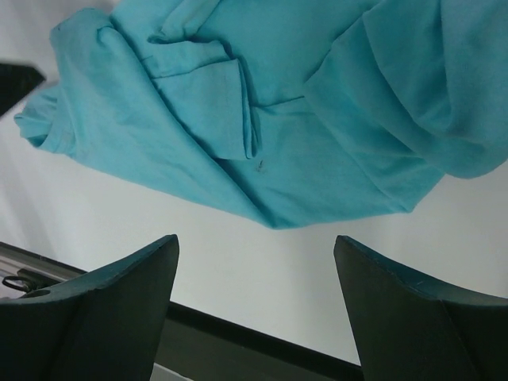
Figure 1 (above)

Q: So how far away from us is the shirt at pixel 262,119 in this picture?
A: I'd say 252 mm.
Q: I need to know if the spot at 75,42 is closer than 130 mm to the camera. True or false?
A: False.
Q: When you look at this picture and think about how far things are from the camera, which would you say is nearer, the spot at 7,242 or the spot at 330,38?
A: The spot at 330,38 is closest.
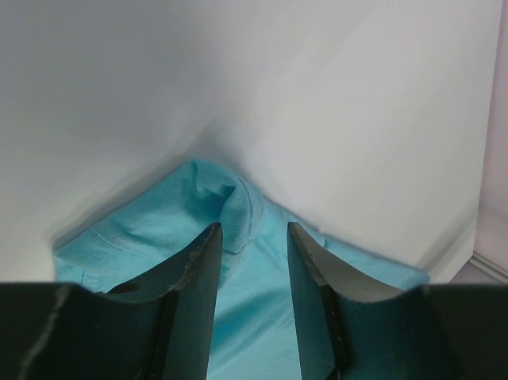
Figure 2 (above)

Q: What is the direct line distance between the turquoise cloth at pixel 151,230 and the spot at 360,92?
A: roughly 165 mm
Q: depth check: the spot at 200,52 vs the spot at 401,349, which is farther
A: The more distant is the spot at 200,52.
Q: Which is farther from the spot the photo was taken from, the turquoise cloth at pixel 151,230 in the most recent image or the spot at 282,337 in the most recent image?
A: The spot at 282,337 in the most recent image is the farther one.
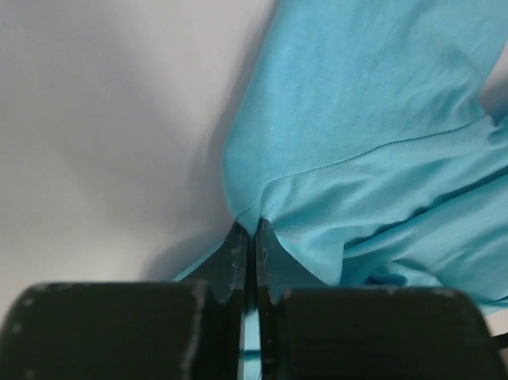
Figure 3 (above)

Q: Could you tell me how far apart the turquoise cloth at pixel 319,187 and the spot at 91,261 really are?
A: About 107 mm, straight-line.
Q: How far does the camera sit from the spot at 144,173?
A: Depth: 128 mm.
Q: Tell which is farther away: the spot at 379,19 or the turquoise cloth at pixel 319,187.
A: The more distant is the turquoise cloth at pixel 319,187.
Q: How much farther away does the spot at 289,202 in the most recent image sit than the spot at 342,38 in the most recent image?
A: by 34 mm
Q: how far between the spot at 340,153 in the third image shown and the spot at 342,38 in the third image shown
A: 43 mm
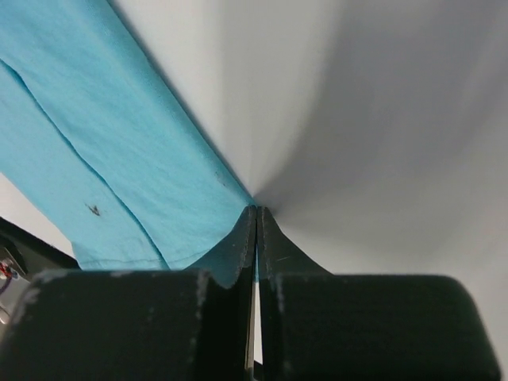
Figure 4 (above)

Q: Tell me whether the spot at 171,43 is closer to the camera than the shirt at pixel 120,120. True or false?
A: True.
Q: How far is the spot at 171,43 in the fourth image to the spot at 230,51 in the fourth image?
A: approx 32 mm
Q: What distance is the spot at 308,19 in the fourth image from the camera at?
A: Depth: 109 mm.
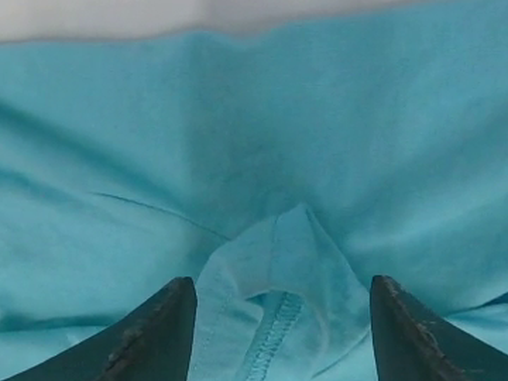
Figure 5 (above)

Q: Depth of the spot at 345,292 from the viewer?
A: Looks like 163 mm.
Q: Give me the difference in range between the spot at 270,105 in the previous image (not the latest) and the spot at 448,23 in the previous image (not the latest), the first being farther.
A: Just about 41 mm.
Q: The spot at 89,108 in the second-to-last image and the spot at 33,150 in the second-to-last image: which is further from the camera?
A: The spot at 33,150 in the second-to-last image, by depth.
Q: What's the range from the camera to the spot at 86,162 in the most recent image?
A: Its depth is about 187 mm.
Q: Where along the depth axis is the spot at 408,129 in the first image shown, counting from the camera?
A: About 200 mm from the camera.
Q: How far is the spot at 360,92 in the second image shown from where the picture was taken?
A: Approximately 215 mm.
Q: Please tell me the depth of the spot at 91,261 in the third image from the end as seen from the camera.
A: Maybe 145 mm.
